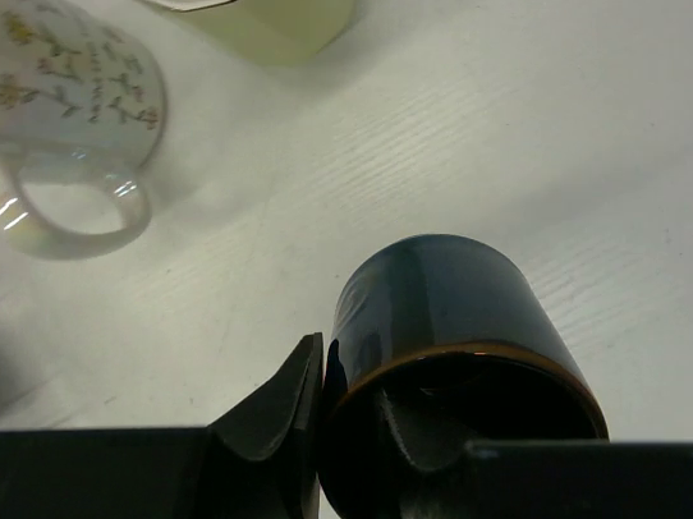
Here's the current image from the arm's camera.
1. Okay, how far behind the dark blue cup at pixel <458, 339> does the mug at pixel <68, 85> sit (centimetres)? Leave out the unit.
10.2
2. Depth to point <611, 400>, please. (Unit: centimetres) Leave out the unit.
25.6
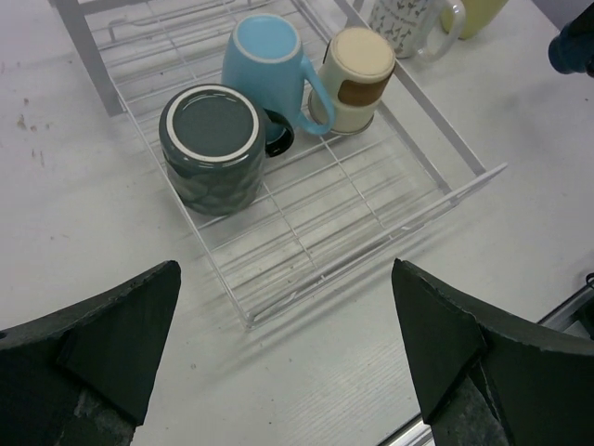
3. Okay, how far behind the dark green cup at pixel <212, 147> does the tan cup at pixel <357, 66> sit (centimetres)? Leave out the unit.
5.6
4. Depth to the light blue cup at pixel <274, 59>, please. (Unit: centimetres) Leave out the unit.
29.2
